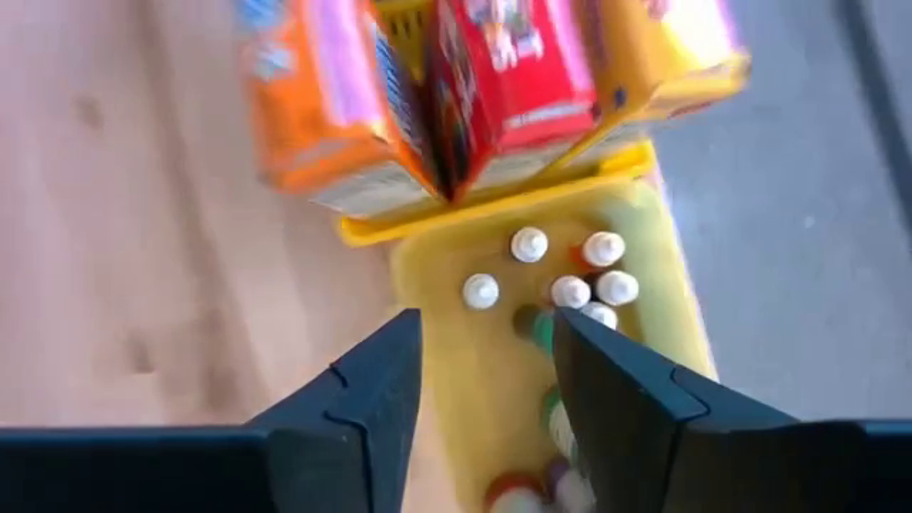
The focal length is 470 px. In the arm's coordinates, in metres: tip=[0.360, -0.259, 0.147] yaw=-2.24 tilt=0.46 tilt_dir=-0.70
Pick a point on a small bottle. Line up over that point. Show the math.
Small bottle: pixel (530, 240)
Spot straight below the gripper: (465, 314)
Gap right in the image ~ 0.029 m
Gap up in the image ~ 0.037 m
Image right, in the arm's axes = (cos(yaw), sin(yaw)) = (cos(-2.24), sin(-2.24)) = (-0.620, -0.784)
Image up, in the arm's axes = (-sin(yaw), cos(yaw)) = (0.784, -0.620)
Move = gap right * image right + gap up * image up = 0.029 * (-0.620, -0.784) + 0.037 * (0.784, -0.620) = (0.011, -0.046) m
Target = tip + move = (0.360, -0.259) + (0.011, -0.046) = (0.371, -0.305) m
Length of the move = sqrt(0.011**2 + (-0.046)**2) = 0.047 m
Already lined up (within 0.02 m)? 0.047 >= 0.02, so no
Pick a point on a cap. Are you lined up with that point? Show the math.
Cap: pixel (479, 289)
Spot straight below the gripper: (465, 314)
Gap right in the image ~ 0.005 m
Gap up in the image ~ 0.013 m
Image right, in the arm's axes = (cos(yaw), sin(yaw)) = (cos(-2.24), sin(-2.24)) = (-0.620, -0.784)
Image up, in the arm's axes = (-sin(yaw), cos(yaw)) = (0.784, -0.620)
Move = gap right * image right + gap up * image up = 0.005 * (-0.620, -0.784) + 0.013 * (0.784, -0.620) = (0.007, -0.012) m
Target = tip + move = (0.360, -0.259) + (0.007, -0.012) = (0.367, -0.271) m
Length of the move = sqrt(0.007**2 + (-0.012)**2) = 0.014 m
Lined up (within 0.02 m)? 0.014 < 0.02, so yes
